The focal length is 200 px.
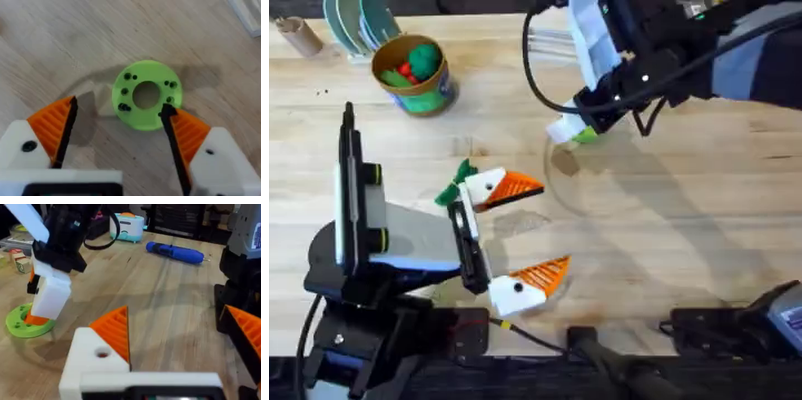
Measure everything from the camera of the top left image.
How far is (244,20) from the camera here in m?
0.261

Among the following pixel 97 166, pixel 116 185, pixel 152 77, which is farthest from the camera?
pixel 97 166

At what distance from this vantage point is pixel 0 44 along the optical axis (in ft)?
0.814

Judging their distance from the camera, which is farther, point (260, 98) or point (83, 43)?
point (260, 98)

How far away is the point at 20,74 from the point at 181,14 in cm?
22.5

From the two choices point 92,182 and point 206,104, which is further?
point 206,104

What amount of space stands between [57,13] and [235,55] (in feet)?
0.787

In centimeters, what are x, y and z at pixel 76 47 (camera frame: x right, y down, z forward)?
(-7.0, -6.6, 25.5)

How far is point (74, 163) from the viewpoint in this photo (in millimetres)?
268

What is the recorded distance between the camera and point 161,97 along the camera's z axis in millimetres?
250

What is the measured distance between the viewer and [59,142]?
15.6 cm

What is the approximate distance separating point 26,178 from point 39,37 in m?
0.198

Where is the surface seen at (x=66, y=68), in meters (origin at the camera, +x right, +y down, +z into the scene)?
(-0.084, -0.039, 0.256)

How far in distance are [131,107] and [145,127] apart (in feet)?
0.101

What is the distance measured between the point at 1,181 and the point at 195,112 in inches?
9.13

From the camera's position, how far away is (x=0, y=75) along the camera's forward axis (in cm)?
25.1

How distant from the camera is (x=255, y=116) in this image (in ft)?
0.918

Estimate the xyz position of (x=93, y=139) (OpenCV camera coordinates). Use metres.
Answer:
(-0.050, 0.056, 0.267)

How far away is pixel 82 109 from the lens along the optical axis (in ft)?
0.860

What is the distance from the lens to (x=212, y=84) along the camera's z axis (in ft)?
0.892

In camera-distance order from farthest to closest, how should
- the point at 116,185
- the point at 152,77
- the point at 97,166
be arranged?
the point at 97,166 > the point at 152,77 > the point at 116,185

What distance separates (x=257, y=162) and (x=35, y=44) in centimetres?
33.8

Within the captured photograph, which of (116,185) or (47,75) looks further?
(47,75)
